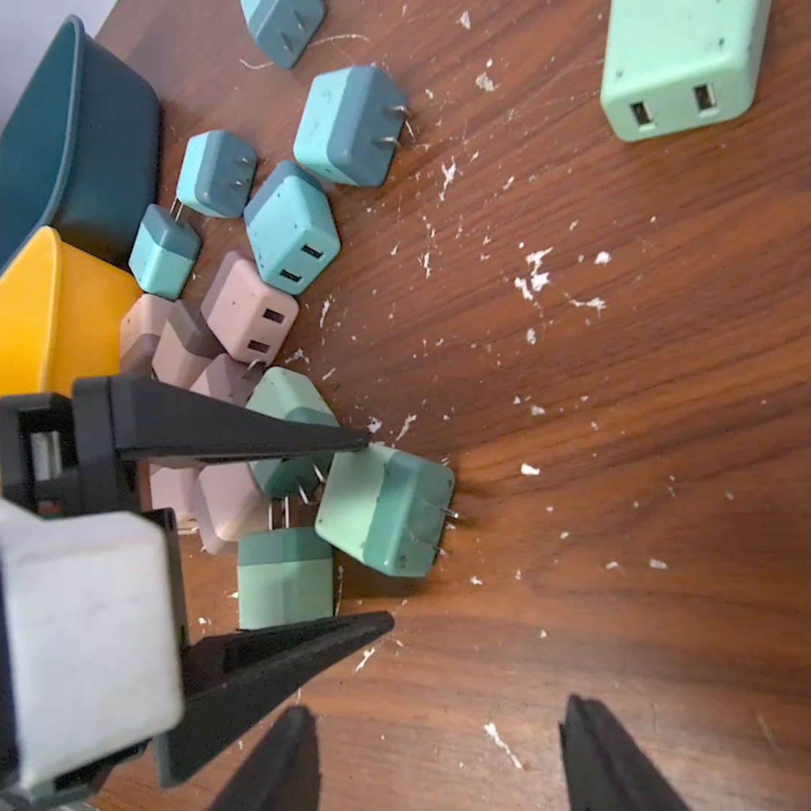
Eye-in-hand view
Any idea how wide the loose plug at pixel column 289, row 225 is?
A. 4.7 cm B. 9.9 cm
A
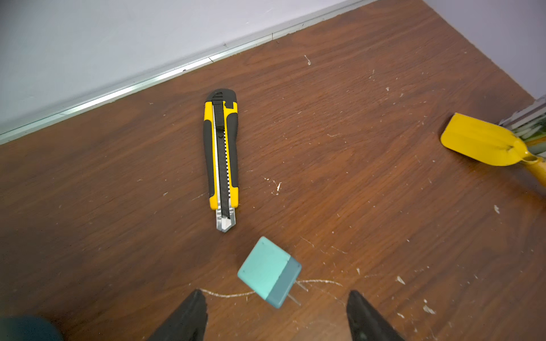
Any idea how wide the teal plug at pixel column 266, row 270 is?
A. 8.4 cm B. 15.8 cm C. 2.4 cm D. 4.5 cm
D
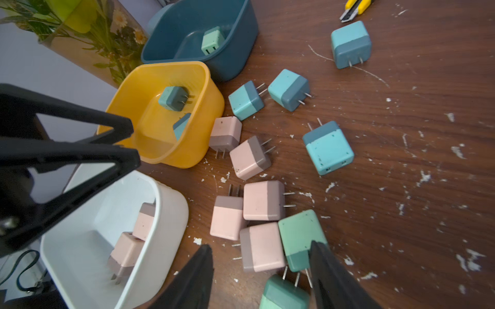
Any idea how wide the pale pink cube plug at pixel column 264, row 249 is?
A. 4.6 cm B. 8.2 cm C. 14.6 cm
A
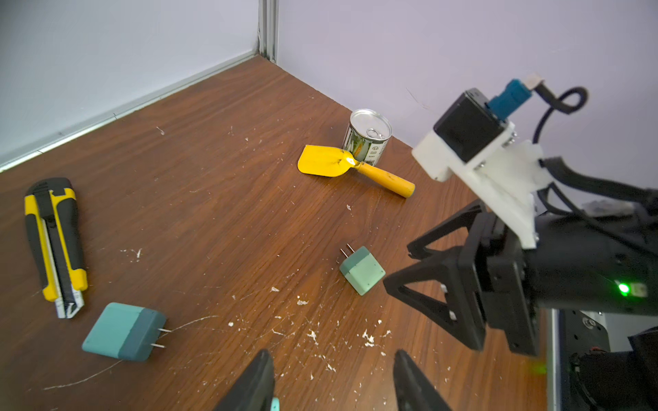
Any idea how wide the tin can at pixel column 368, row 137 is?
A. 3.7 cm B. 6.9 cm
B
